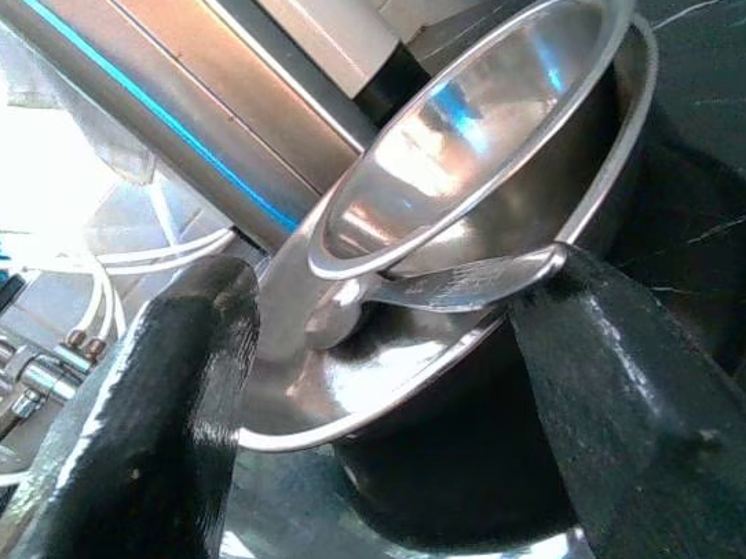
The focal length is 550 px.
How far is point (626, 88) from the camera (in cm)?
13.2
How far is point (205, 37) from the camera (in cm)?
29.9
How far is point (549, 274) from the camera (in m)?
0.079
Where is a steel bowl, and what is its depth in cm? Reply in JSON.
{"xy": [479, 146], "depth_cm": 20.2}
